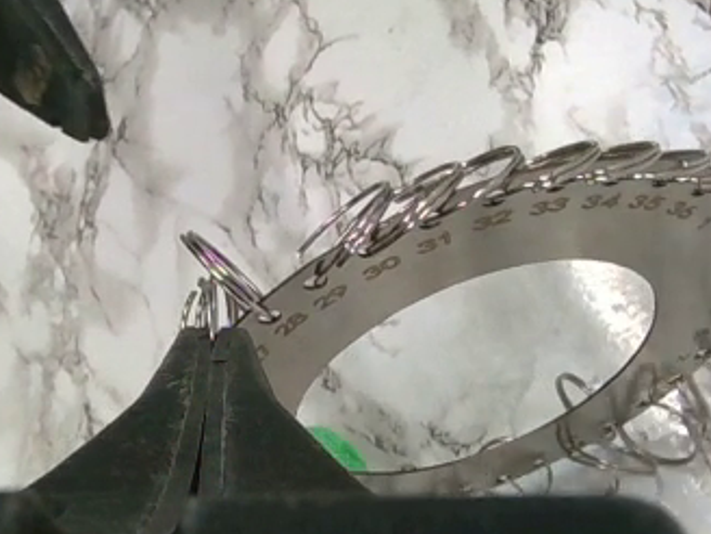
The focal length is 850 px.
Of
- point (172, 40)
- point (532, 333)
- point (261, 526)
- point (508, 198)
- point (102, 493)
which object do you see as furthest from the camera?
point (172, 40)

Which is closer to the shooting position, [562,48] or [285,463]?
[285,463]

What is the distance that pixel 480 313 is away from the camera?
0.969 feet

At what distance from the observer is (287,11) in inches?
15.99

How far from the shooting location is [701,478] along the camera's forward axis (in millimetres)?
247

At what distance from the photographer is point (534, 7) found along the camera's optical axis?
1.138 ft

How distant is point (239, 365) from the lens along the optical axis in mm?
122

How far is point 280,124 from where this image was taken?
374 mm

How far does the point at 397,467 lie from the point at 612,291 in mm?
88

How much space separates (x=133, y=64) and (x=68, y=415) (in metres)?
0.19

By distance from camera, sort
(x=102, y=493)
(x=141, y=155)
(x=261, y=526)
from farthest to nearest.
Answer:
(x=141, y=155) > (x=102, y=493) > (x=261, y=526)

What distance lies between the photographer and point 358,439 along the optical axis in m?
0.29

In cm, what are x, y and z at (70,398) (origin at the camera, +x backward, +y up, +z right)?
(-35.0, -5.6, -12.0)

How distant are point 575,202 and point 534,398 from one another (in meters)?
0.13

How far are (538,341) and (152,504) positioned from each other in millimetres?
221

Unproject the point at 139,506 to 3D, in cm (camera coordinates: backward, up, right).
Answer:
(-7.5, -2.1, -1.9)

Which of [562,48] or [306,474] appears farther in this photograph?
[562,48]

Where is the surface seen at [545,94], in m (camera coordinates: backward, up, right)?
(-0.326, 0.064, 0.070)

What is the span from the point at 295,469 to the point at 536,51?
0.28 metres

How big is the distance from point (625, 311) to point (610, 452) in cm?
4.5

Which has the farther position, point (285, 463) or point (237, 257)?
point (237, 257)

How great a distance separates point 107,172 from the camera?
0.41 meters

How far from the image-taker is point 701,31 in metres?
0.31
